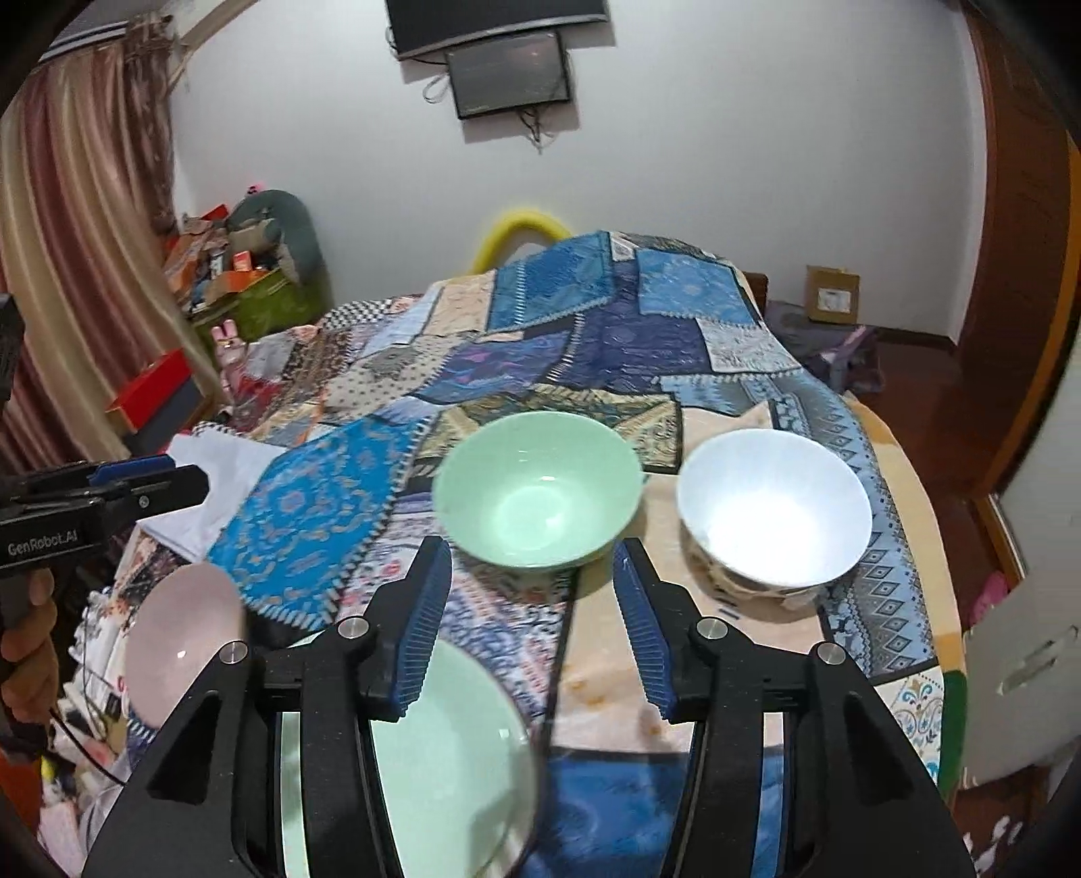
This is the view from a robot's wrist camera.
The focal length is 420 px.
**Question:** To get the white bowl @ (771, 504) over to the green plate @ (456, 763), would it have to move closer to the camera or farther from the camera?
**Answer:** Closer.

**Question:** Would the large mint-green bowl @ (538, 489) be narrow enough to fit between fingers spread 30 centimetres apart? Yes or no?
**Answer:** Yes.

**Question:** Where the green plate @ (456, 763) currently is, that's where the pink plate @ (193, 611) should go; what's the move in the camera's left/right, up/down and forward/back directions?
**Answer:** 22.5 centimetres to the right, then 3.9 centimetres down, then 5.7 centimetres back.

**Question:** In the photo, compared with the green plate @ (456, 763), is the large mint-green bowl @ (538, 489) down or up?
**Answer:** Up.

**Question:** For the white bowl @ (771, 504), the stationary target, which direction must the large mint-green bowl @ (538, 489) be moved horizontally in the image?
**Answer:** Right.

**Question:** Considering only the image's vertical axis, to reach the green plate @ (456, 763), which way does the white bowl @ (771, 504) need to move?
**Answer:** Down.

